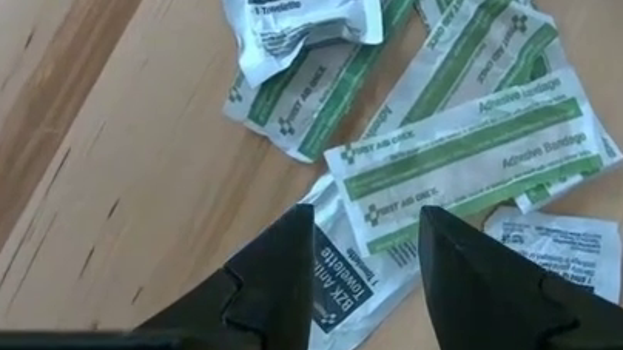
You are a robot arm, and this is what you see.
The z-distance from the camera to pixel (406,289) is 16.4 cm.
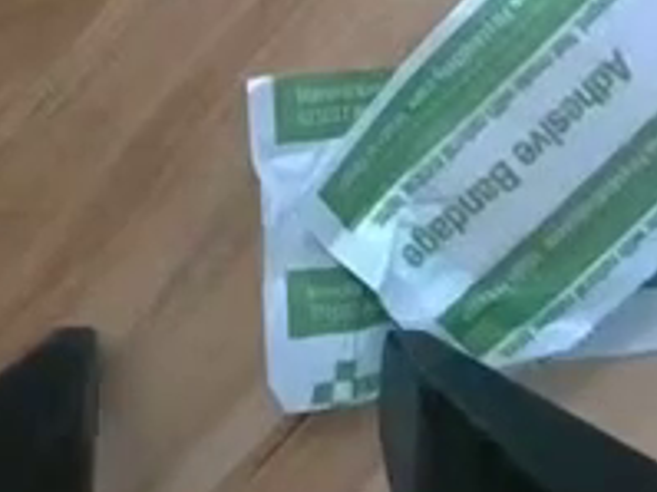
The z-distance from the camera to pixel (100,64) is 8.5 cm.
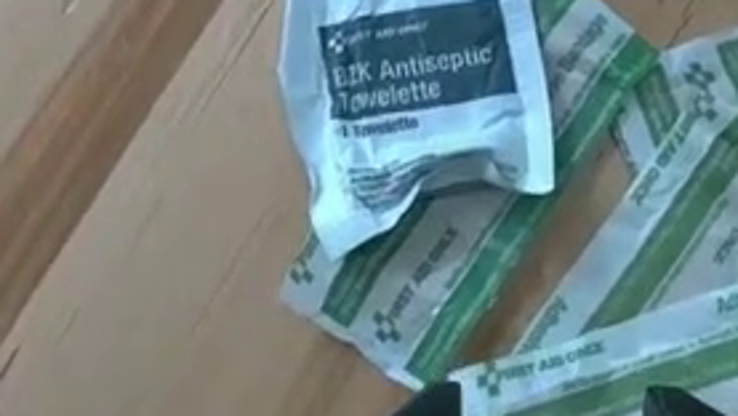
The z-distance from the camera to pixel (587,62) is 16.7 cm.
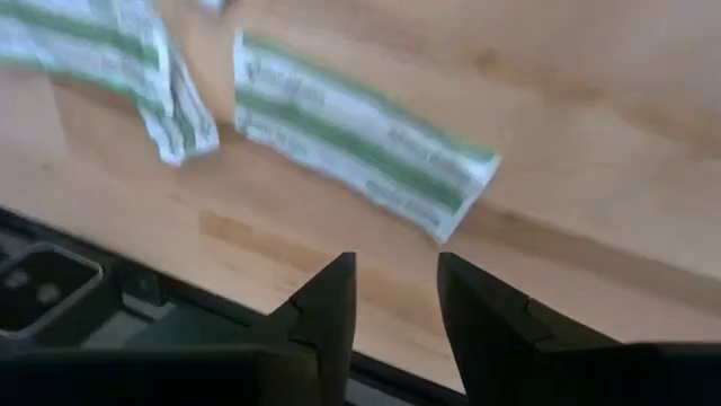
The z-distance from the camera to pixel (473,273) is 8.9 cm.
